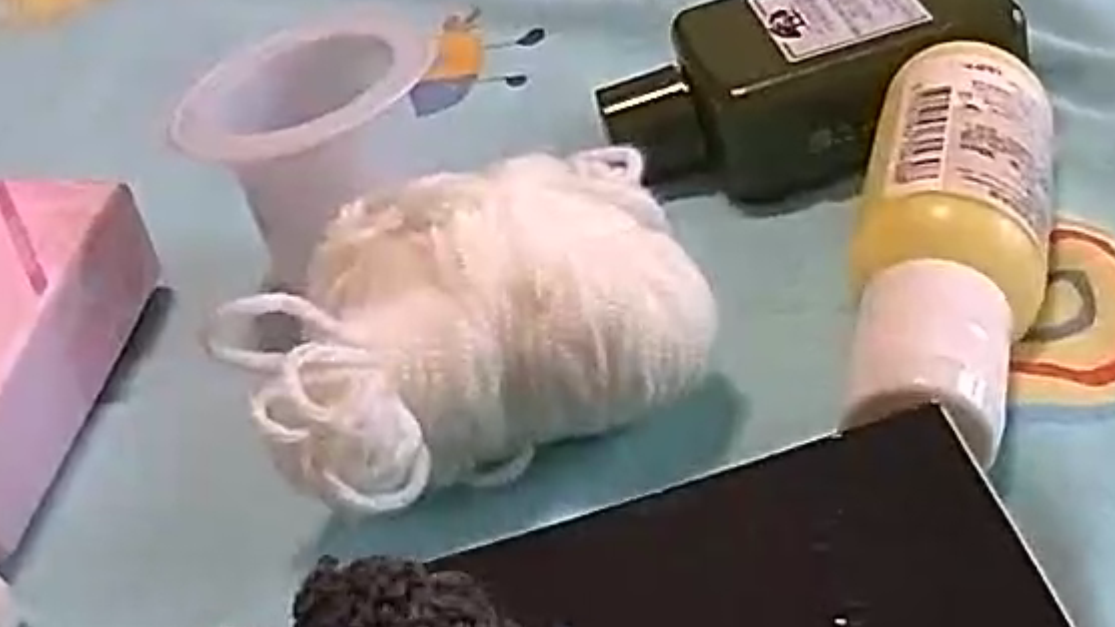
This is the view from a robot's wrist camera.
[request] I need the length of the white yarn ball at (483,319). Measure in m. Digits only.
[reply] 0.063
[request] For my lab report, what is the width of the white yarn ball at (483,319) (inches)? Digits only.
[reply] 1.7
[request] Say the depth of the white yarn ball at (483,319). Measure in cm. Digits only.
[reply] 16.4
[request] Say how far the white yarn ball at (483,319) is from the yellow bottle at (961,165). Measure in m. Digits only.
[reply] 0.078
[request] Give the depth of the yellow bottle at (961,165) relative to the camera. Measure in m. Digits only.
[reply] 0.175
